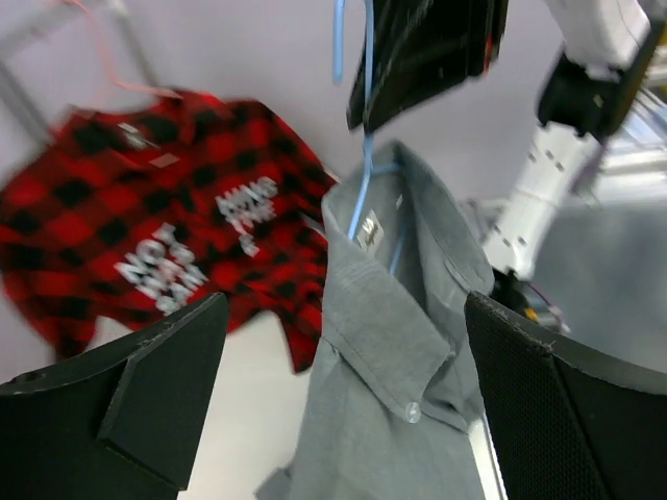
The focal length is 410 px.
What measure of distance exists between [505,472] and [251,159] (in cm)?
65.2

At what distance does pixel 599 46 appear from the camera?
0.41 meters

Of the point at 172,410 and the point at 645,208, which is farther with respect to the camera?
the point at 645,208

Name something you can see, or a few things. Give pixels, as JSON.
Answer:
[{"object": "shirt", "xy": [386, 354]}]

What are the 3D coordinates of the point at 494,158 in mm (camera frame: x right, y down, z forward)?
(311, -184, 810)

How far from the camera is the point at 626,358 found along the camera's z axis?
586 mm

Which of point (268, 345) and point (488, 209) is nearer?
point (268, 345)

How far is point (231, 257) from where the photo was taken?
74.3 cm

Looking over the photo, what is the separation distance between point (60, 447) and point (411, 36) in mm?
210

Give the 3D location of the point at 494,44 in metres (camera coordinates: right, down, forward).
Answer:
(0.088, -0.117, 0.229)

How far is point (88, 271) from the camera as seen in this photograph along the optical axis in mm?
587

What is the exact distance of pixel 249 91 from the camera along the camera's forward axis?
70.2 cm

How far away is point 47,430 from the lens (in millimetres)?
62

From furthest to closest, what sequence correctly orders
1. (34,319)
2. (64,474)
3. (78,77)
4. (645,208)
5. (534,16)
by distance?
1. (645,208)
2. (78,77)
3. (534,16)
4. (34,319)
5. (64,474)

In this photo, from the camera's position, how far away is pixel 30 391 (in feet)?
0.20

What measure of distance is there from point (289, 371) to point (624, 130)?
0.93 meters

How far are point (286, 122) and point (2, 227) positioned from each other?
0.45 metres

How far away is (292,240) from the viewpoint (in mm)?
843
